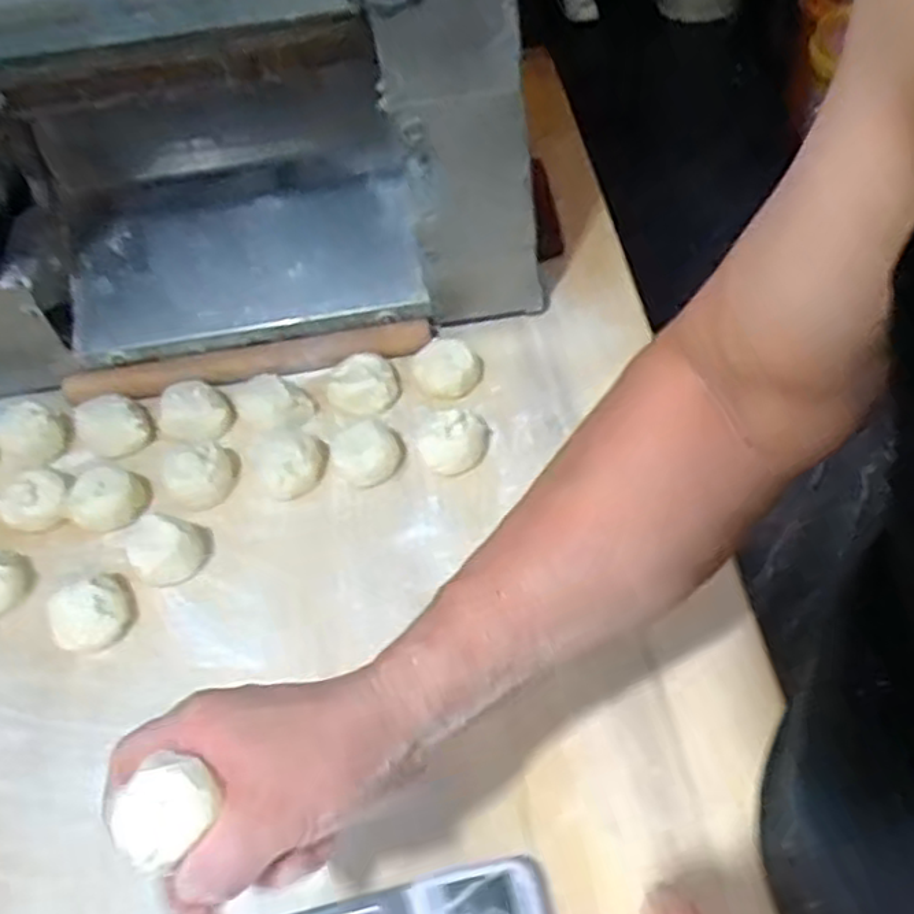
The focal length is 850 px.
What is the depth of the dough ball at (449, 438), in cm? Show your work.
Endpoints: (416, 442), (489, 442)
True size ≈ 5.6 cm
Size in pixels = 489 − 416 = 73 px
Distance = focal length × true size / size in pixels = 850 × 5.6 / 73 = 65.2 cm
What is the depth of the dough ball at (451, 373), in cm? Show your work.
Endpoints: (410, 369), (483, 369)
True size ≈ 5.9 cm
Size in pixels = 483 − 410 = 73 px
Distance = focal length × true size / size in pixels = 850 × 5.9 / 73 = 68.7 cm
